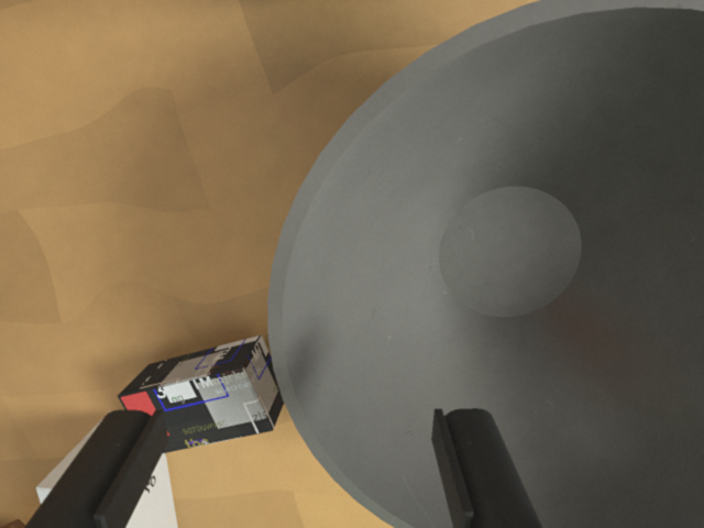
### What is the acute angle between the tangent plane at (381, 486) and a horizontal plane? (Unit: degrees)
84 degrees

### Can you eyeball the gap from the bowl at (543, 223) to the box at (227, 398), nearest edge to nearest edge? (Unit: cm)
5.0 cm

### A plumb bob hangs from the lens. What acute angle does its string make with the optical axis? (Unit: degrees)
20 degrees

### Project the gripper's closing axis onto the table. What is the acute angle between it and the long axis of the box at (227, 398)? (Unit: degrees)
19 degrees

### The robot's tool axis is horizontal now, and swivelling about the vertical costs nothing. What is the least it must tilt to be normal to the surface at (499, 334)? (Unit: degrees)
48 degrees

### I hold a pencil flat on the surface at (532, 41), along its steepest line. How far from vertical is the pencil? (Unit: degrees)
15 degrees

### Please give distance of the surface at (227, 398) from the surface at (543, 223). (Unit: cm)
14.8 cm

